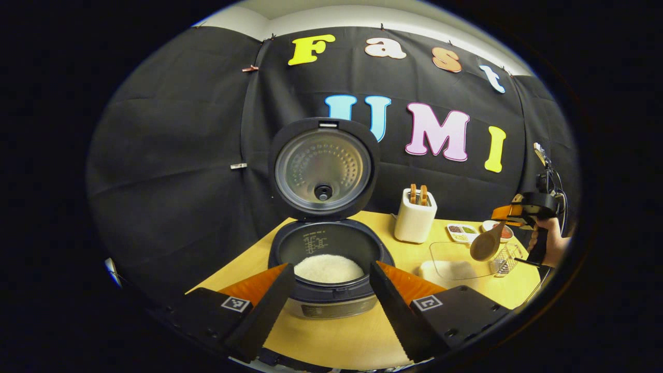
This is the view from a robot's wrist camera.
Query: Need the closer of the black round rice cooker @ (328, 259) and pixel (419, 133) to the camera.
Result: black round rice cooker @ (328, 259)
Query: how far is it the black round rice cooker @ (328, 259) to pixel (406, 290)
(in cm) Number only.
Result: 33.3
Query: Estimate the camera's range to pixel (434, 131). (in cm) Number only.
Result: 64.7
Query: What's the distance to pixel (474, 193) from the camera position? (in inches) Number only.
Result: 25.5
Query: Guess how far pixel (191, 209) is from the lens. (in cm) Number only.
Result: 57.1
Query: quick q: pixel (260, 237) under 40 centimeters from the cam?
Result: no
